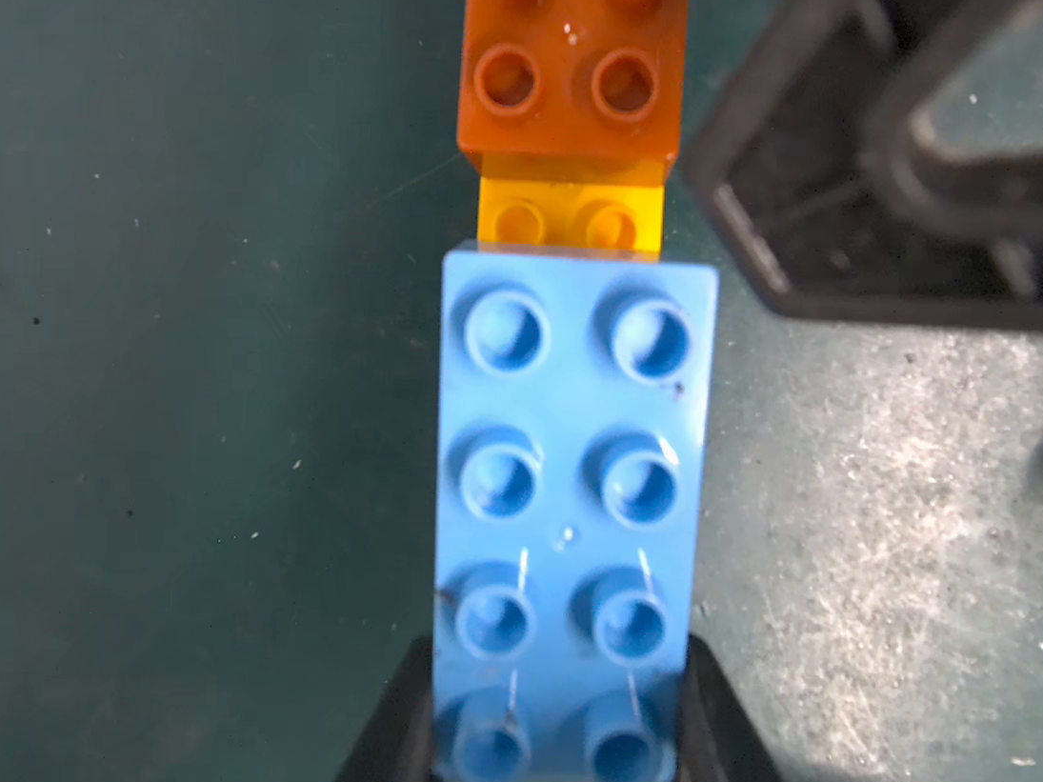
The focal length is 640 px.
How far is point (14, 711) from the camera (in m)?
0.15
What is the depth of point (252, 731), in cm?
14.7
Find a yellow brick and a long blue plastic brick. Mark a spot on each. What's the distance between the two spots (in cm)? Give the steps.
Yellow brick: at (558, 214), depth ~ 9.3 cm
Long blue plastic brick: at (577, 337), depth ~ 7.6 cm
Gap in the image plane ~ 1.6 cm
Depth gap = 9.3 - 7.6 = 1.7 cm
Total distance = sqrt(gap in the image plane**2 + depth gap**2) = sqrt(1.6**2 + 1.7**2) = 2.3 cm
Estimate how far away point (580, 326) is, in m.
0.08
